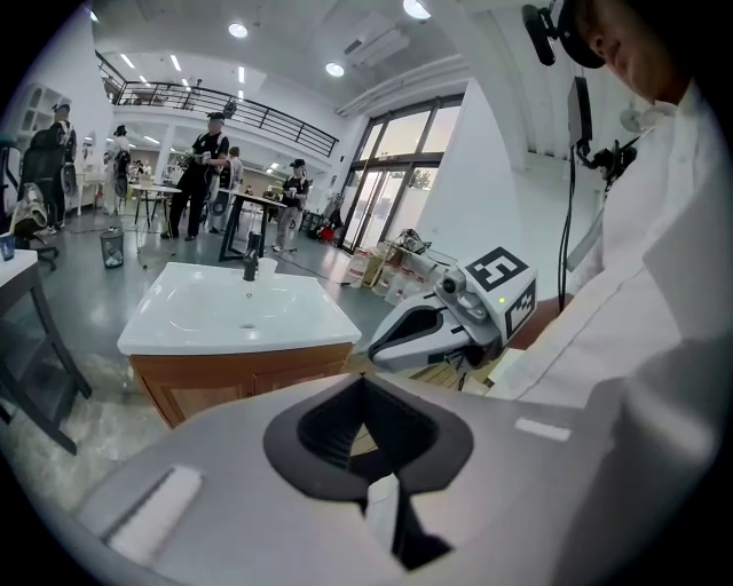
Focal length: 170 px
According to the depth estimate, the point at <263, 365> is 0.38 m from the camera.
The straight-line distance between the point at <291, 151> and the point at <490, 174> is 4.44 m.
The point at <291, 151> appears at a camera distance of 3.51 m.
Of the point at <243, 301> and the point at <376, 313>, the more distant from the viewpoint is the point at <376, 313>.
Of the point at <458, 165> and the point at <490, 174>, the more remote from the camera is the point at <458, 165>.
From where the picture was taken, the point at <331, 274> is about 2.55 m away.
